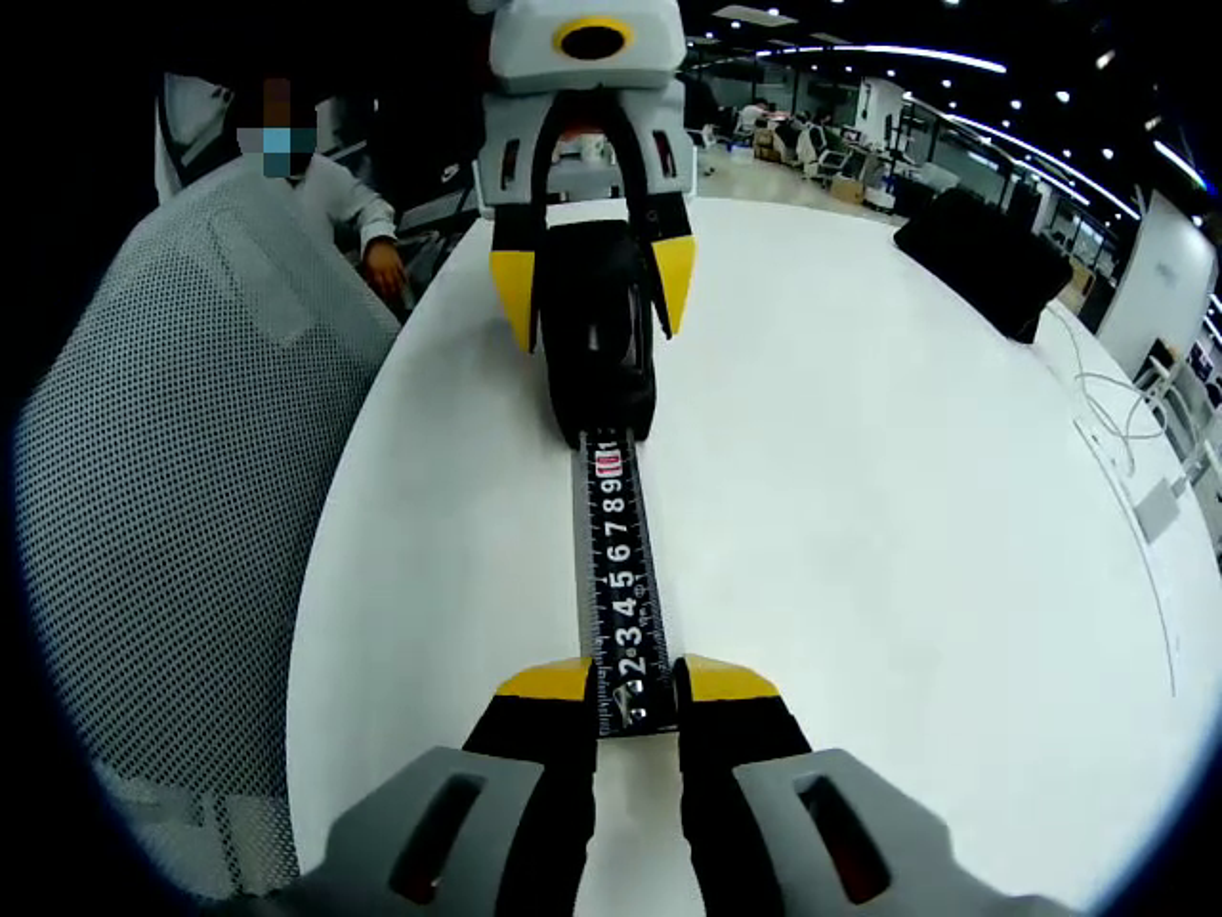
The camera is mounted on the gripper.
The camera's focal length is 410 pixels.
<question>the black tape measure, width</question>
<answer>roughly 0.8 inches</answer>
